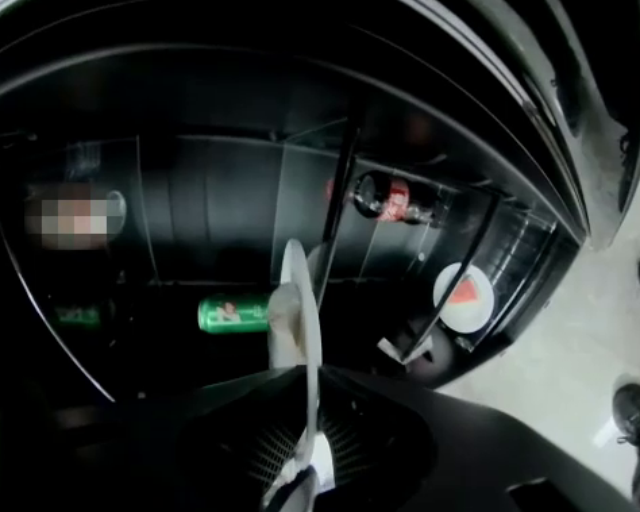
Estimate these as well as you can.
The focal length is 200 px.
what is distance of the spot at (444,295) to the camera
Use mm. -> about 262 millimetres
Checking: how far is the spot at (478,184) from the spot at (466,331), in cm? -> about 34.5 centimetres
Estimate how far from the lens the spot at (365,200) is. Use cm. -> about 23.7 centimetres
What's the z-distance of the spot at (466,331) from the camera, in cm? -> about 37.1 centimetres
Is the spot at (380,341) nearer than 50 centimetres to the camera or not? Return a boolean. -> true
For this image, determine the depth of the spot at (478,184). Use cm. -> about 16.9 centimetres
